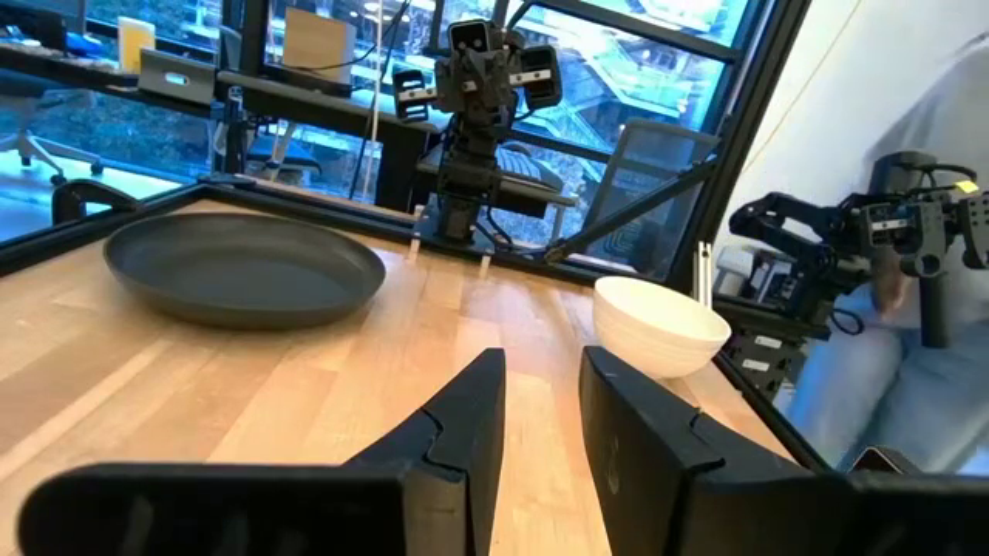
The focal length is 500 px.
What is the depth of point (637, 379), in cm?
8.6
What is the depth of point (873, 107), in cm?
301.1
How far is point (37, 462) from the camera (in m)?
0.262
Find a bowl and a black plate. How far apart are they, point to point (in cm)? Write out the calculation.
Bowl: at (657, 329), depth ≈ 49.6 cm
Black plate: at (235, 271), depth ≈ 52.5 cm
Gap across the image ≈ 43.9 cm
Depth gap = 52.5 − 49.6 = 2.9 cm
Straight-line distance = √(gap across the image² + depth gap²) = √(43.9² + 2.9²) = 44.0 cm
